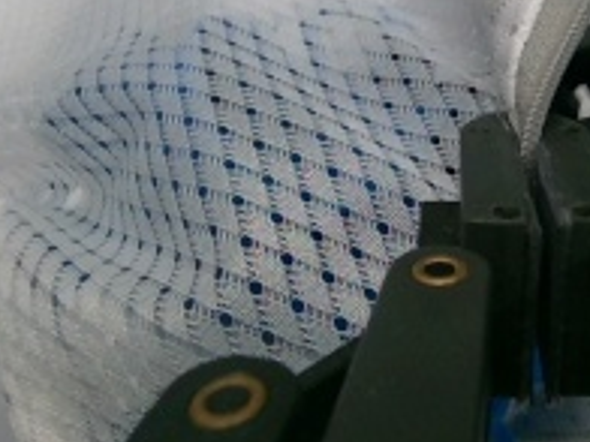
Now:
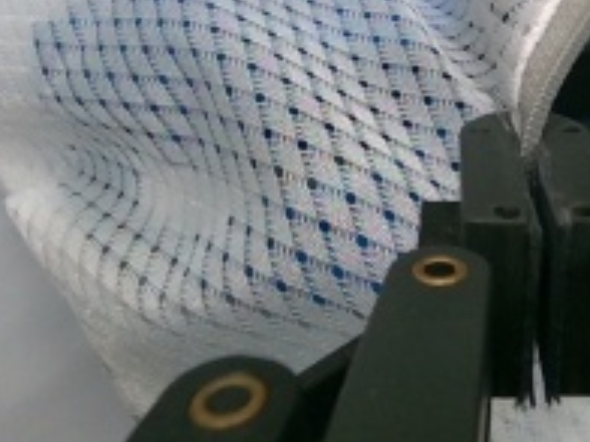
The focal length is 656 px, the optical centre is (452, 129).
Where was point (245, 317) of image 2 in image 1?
hidden
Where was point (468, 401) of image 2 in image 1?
on the gripper
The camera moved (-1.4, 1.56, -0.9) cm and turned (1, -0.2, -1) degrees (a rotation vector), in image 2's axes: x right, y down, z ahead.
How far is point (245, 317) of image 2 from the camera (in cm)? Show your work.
Same point in image 1: hidden, so can't triangulate
Depth by eye ≈ 13.0 cm
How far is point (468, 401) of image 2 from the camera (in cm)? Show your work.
Same point in image 1: it moves with the camera, so can't triangulate
Depth by eye ≈ 5.3 cm
